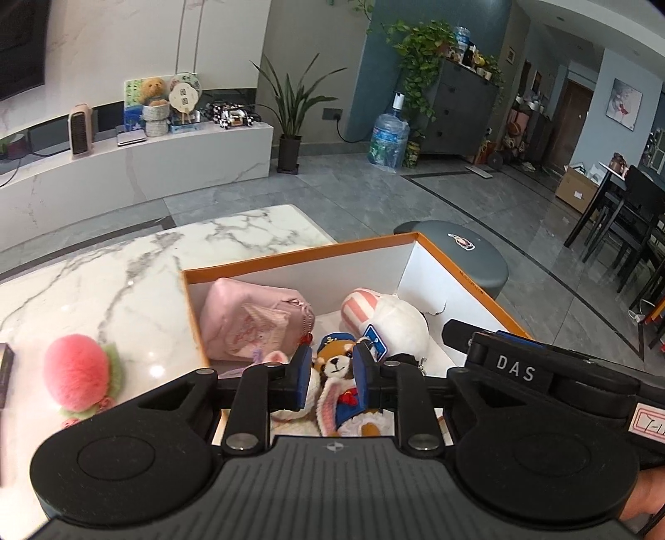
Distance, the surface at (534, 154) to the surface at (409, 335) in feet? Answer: About 19 feet.
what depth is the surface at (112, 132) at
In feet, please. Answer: About 4 feet.
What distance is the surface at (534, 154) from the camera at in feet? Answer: About 14 feet.
